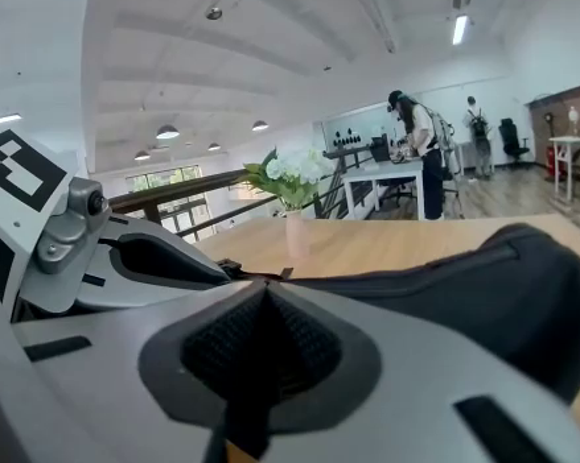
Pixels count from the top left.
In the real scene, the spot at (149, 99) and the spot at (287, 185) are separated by 524 cm, point to point.
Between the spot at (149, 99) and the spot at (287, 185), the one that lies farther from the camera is the spot at (149, 99).
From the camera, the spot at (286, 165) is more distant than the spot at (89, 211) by 32 cm.
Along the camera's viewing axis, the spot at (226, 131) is 569 cm out.
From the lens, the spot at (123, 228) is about 13 cm away.
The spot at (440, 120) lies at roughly 168 cm from the camera.
